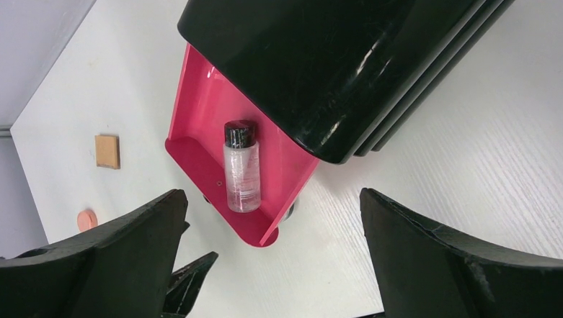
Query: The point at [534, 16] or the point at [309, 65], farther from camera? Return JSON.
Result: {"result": "point at [534, 16]"}
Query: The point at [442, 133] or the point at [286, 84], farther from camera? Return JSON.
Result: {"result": "point at [442, 133]"}
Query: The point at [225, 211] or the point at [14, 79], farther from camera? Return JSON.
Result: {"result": "point at [14, 79]"}
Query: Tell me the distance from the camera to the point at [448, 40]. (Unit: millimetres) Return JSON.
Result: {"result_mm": 192}
